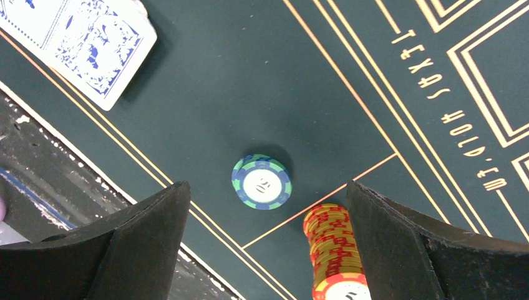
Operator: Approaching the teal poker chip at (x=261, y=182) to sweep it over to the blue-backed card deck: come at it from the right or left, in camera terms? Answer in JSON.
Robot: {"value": "right"}
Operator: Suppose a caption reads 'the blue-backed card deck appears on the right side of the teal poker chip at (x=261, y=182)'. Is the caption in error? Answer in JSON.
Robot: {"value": "yes"}
